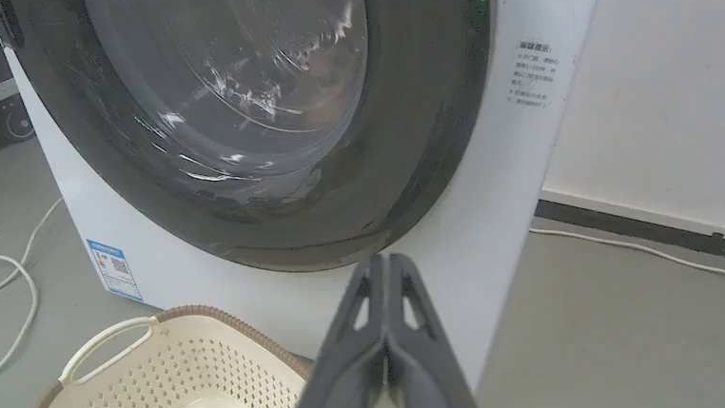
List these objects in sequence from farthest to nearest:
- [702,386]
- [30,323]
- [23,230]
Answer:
1. [23,230]
2. [30,323]
3. [702,386]

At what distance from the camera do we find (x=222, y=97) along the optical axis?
1.748 ft

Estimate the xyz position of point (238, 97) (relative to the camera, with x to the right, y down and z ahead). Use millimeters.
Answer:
(-136, -116, 524)

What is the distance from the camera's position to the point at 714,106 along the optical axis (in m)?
0.778

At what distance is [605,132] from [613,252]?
0.795 ft

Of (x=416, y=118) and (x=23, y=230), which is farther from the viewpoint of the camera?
(x=23, y=230)

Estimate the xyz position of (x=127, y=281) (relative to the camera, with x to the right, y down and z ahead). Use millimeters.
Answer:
(-367, 123, 726)

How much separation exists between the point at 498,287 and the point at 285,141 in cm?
27.5

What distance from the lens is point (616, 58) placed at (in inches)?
31.41

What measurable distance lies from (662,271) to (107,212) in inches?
38.18

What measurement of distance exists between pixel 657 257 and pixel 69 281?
112.5cm

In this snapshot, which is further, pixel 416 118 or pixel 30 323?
pixel 30 323

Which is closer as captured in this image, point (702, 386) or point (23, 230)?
point (702, 386)

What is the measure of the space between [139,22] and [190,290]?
358 mm

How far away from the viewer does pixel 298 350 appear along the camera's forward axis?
65.7 cm

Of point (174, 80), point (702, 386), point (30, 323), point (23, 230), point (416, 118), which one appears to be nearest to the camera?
point (416, 118)

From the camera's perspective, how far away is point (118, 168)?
1.748 ft

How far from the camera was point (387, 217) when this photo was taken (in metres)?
0.410

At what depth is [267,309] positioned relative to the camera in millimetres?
629

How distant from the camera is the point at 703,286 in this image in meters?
0.840

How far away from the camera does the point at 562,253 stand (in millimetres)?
918

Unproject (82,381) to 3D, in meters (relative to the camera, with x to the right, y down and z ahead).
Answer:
(-0.312, 0.198, 0.505)

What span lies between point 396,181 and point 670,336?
2.130ft
